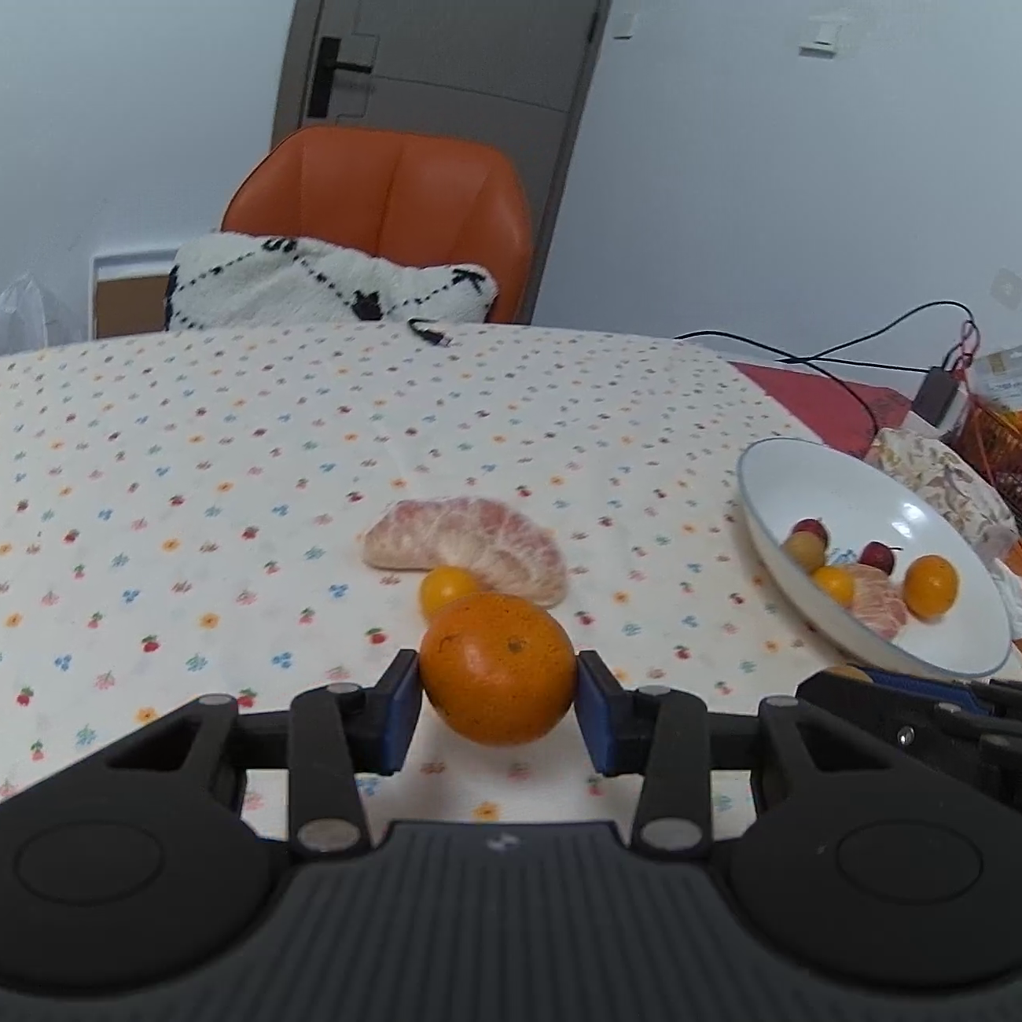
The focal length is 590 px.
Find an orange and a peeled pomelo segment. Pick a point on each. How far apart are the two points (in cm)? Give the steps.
Orange: pixel (496, 668), depth ≈ 13.4 cm
Peeled pomelo segment: pixel (464, 546), depth ≈ 24.9 cm
Difference across the image ≈ 2.8 cm
Depth difference = 24.9 − 13.4 = 11.5 cm
Distance = √(difference across the image² + depth difference²) = √(2.8² + 11.5²) = 11.8 cm
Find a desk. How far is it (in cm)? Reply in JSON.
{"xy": [114, 472], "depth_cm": 25.5}
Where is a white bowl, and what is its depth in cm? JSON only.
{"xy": [805, 464], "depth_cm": 35.7}
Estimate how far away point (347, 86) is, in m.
1.171
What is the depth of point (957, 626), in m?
0.278
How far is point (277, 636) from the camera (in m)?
0.207
